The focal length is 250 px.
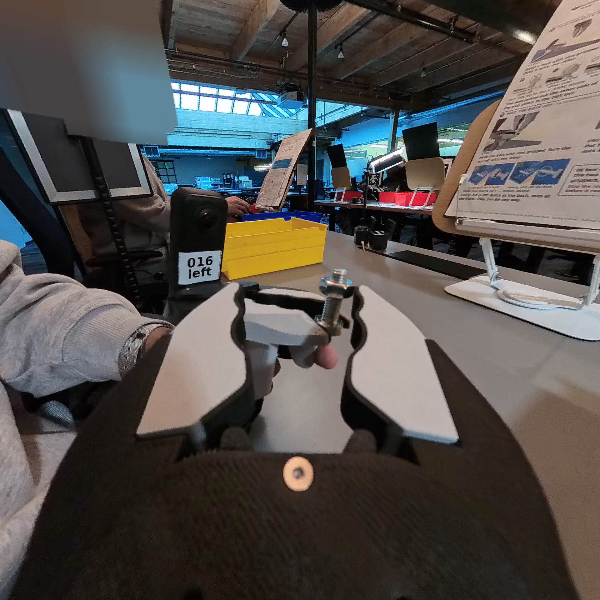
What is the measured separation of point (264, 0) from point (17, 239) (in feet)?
16.759

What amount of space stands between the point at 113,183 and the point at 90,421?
0.872m

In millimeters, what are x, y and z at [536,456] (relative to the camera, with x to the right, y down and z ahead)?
(193, 128, 205)

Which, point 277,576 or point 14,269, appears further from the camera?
point 14,269

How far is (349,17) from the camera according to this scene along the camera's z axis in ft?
12.503

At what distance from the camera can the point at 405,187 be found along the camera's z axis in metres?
2.724

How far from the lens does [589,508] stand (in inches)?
6.80

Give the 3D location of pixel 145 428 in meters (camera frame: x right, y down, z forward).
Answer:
(-0.038, 0.032, 0.062)

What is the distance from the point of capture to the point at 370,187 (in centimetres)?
285.6

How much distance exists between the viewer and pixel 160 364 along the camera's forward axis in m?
0.079

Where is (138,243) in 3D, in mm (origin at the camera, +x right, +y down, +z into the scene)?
(-695, -241, 1081)

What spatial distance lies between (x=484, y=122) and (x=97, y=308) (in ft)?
2.167

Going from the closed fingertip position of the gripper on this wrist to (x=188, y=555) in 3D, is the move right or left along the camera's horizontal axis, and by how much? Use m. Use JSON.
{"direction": "left", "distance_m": 0.018}

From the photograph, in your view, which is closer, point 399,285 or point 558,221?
point 558,221

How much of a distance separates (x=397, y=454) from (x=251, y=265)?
1.821ft

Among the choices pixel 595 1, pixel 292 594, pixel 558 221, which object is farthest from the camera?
pixel 595 1

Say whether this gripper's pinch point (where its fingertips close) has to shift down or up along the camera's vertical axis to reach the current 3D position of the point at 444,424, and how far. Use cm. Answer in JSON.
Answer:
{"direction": "down", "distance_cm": 3.9}

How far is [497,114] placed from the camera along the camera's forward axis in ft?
1.427

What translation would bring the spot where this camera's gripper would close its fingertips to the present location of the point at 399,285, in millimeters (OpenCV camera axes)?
(218, -24, 405)

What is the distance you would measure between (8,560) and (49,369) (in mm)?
171

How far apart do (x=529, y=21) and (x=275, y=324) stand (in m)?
5.291

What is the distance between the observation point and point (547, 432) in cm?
22.4

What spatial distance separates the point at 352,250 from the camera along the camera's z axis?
0.848 meters

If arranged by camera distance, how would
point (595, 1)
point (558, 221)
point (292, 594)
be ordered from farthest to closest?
1. point (595, 1)
2. point (558, 221)
3. point (292, 594)

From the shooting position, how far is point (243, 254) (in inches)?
22.09

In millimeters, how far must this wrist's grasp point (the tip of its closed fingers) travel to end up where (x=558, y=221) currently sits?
414

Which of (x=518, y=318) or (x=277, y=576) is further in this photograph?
(x=518, y=318)
